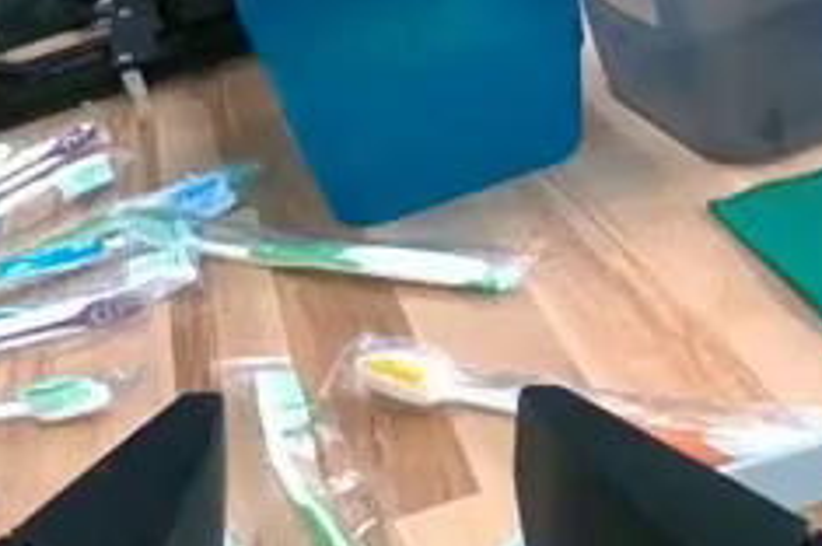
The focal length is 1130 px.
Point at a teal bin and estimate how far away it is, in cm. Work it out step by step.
Location: (393, 106)
Edges: (283, 115), (579, 16)
Span in the image = sqrt((579 - 283)^2 + (115 - 16)^2) = 312 px
Real span ≈ 12.6 cm
Distance from the camera = focal length * real span / span in the image = 1130 * 12.6 / 312 = 45.6 cm
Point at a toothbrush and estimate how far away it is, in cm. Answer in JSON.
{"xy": [285, 414], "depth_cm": 37.4}
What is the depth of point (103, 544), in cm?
7.2
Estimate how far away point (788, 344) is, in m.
0.336
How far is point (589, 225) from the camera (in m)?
0.425
